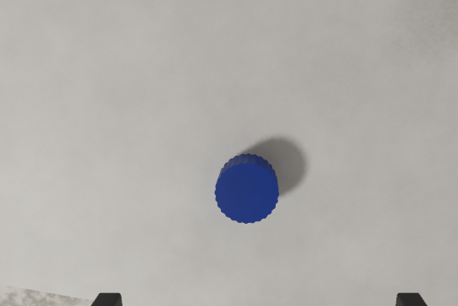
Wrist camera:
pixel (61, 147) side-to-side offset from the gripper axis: 130 mm left
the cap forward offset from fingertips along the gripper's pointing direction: 132 mm
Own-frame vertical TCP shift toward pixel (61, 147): up
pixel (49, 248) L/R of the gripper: left
